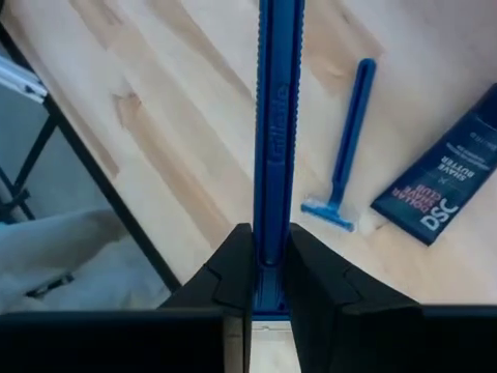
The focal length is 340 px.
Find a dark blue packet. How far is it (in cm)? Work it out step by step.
Pixel: (460, 165)
Endpoints: (439, 140), (485, 180)
Size in the image = sqrt((485 - 439)^2 + (180 - 140)^2) = 61 px
Physical size: about 3.3 cm
Distance = focal length * physical size / size in the image = 340 * 3.3 / 61 = 18.4 cm
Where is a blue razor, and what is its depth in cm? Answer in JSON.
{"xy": [276, 114], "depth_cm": 7.7}
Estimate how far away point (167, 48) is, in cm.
28.7
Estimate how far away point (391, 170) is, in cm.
22.5
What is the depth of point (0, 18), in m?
0.38
